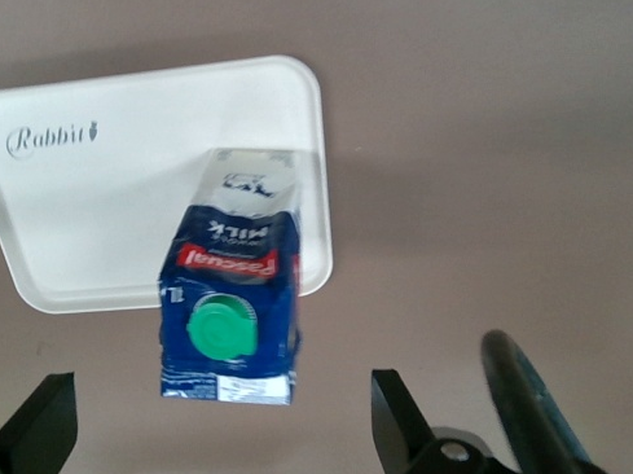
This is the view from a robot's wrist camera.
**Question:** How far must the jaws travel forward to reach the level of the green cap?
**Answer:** 8.3 cm

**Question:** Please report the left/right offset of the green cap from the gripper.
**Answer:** Left: 0.5 cm

